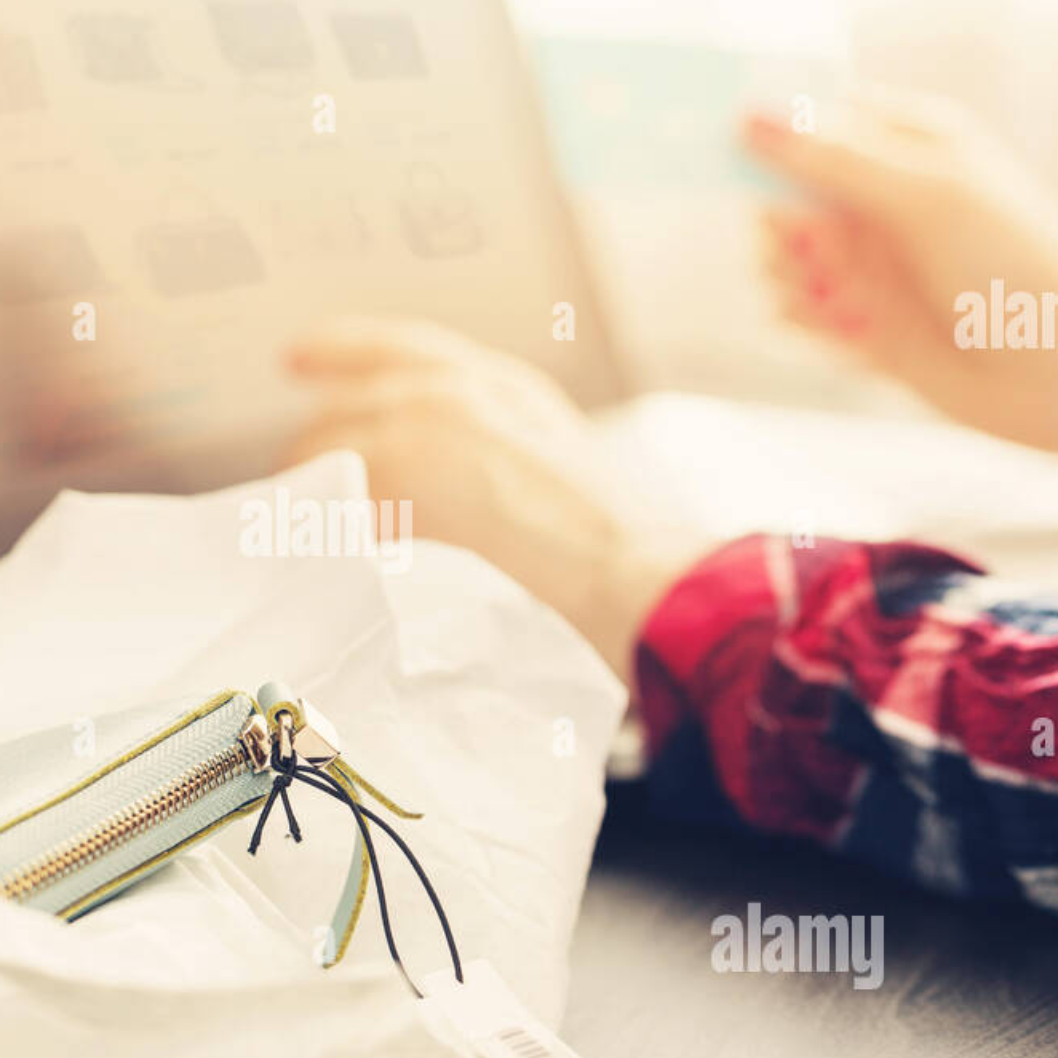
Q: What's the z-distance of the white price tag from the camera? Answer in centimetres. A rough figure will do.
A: 52
